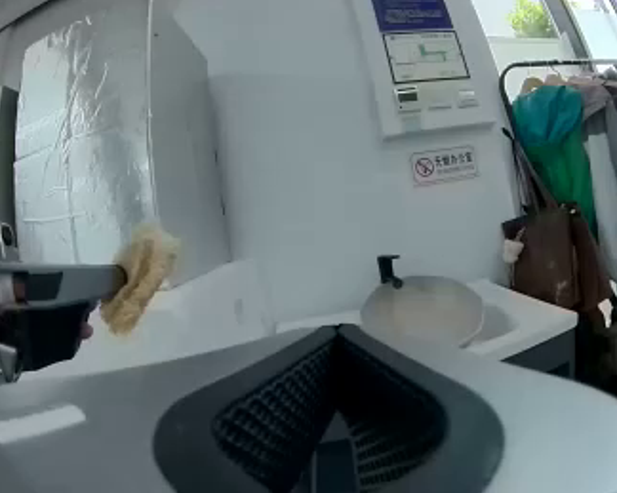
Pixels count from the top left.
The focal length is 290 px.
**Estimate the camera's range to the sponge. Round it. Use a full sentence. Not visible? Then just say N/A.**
The camera is separated from the sponge by 23 centimeters.

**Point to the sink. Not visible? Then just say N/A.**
(423, 311)

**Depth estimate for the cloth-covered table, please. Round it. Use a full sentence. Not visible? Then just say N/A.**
N/A

